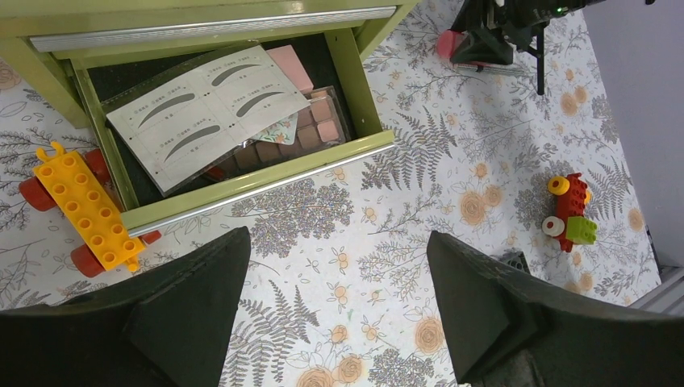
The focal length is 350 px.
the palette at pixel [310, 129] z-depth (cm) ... 34
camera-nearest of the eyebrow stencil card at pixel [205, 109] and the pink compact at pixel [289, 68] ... eyebrow stencil card
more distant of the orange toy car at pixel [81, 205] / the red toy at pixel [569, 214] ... red toy
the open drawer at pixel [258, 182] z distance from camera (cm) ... 29
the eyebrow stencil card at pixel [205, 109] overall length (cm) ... 15
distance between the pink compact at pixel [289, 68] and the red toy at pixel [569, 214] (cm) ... 43
